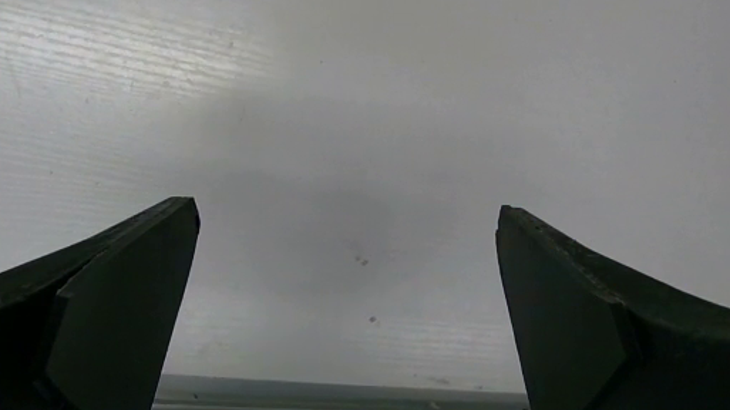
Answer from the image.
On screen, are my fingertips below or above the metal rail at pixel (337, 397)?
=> Above
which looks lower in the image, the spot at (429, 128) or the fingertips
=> The fingertips
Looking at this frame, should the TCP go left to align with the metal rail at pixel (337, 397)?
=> Yes
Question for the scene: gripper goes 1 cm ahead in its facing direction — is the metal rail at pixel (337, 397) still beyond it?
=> Yes
